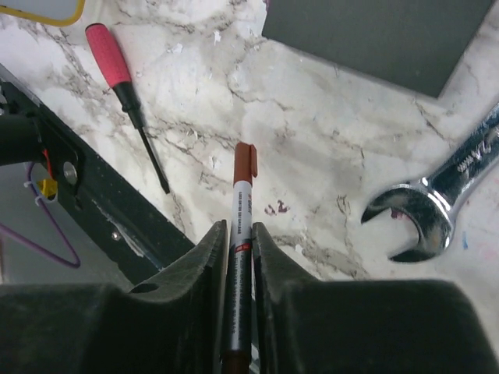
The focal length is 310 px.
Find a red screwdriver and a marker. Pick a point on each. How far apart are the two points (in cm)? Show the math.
Red screwdriver: pixel (104, 47), depth ≈ 26.6 cm
Marker: pixel (236, 329), depth ≈ 9.9 cm
Gap in the image plane ≈ 21.1 cm
Depth gap = 26.6 − 9.9 = 16.7 cm
Total distance = √(gap in the image plane² + depth gap²) = √(21.1² + 16.7²) = 26.9 cm
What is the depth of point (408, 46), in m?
0.136
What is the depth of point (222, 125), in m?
0.237
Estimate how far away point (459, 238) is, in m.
0.165
